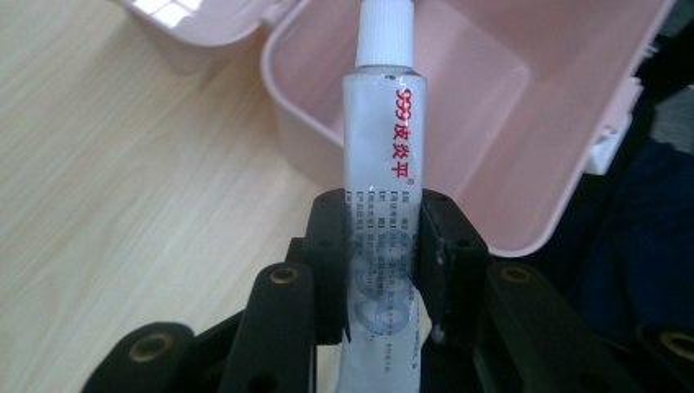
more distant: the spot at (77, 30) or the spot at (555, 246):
the spot at (555, 246)
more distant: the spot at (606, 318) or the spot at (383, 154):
the spot at (606, 318)
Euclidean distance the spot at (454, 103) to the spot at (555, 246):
0.186 metres
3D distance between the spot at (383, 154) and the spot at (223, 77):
0.225 metres
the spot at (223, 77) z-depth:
0.275 metres
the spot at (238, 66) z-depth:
0.278 metres
